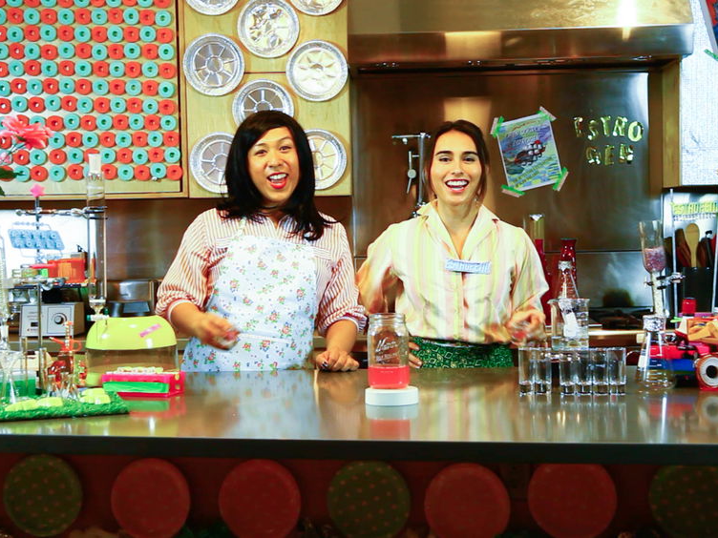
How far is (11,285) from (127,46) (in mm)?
2394

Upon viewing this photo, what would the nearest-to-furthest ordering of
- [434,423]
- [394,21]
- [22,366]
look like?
[434,423] < [22,366] < [394,21]

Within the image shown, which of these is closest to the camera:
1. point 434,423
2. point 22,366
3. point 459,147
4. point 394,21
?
point 434,423

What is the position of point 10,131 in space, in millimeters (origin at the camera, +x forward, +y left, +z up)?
(2025, 755, 299)

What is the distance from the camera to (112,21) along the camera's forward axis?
4121 mm

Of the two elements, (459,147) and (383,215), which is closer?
(459,147)

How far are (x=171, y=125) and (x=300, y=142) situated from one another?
5.47 feet

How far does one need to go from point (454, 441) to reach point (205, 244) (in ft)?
4.45

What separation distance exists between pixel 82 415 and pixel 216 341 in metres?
0.66

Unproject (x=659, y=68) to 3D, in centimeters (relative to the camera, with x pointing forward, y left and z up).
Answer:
(430, -139, 93)

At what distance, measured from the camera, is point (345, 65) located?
4.07 m

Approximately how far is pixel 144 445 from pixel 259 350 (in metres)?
1.05

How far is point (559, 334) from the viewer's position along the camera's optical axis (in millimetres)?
2003

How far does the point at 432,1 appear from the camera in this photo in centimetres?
387

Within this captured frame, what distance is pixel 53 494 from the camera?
1727 millimetres

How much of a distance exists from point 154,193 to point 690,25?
7.90 feet

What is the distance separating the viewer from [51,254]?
172 inches

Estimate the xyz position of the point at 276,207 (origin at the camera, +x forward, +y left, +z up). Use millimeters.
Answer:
(2662, 236, 176)

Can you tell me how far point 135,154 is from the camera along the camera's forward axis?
163 inches

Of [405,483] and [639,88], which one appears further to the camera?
[639,88]

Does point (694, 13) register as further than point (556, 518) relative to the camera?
Yes

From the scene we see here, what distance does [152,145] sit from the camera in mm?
4143

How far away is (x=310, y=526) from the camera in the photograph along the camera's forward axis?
1688mm
